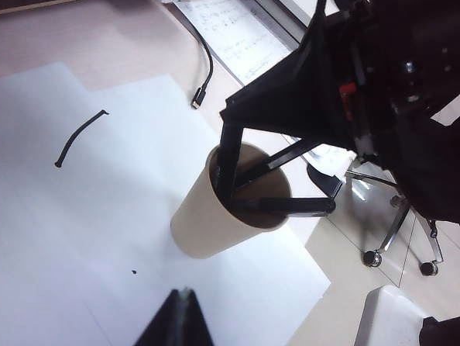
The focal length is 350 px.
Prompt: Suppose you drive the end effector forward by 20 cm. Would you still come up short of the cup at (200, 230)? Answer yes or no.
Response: no

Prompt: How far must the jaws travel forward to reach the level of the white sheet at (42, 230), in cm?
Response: 13.8 cm

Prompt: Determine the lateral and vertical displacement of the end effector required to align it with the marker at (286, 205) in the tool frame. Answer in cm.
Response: right: 5.6 cm / down: 6.9 cm

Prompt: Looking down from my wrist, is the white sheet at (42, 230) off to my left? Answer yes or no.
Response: yes

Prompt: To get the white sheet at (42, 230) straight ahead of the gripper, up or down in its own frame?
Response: down

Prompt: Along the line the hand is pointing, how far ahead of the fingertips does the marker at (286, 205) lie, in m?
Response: 0.139 m

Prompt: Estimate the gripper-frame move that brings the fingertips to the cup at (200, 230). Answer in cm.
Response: left: 0.6 cm / down: 9.6 cm / forward: 14.3 cm

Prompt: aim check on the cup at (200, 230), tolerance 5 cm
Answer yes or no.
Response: no

